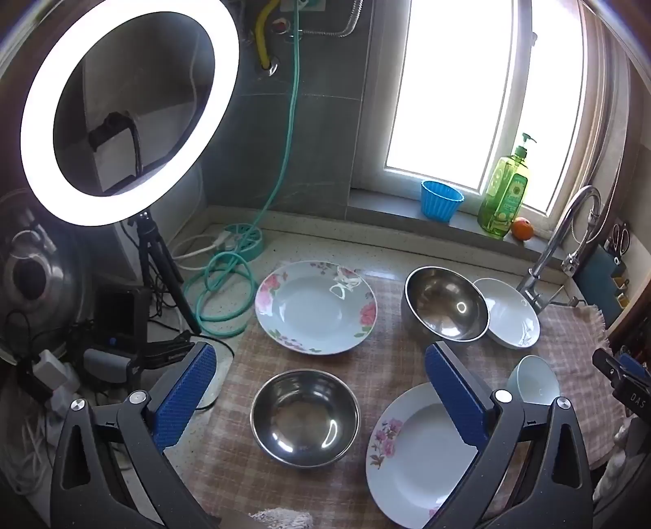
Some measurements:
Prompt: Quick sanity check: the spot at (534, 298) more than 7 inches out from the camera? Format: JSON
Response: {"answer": true}

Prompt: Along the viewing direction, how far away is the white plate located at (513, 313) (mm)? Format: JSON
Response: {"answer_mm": 407}

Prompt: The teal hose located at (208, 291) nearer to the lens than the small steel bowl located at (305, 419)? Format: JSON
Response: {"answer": false}

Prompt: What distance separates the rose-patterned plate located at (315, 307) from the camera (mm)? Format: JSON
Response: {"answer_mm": 389}

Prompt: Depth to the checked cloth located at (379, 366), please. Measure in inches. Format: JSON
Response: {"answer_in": 12.6}

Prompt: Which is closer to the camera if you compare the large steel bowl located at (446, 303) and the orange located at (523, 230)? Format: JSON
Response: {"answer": "large steel bowl"}

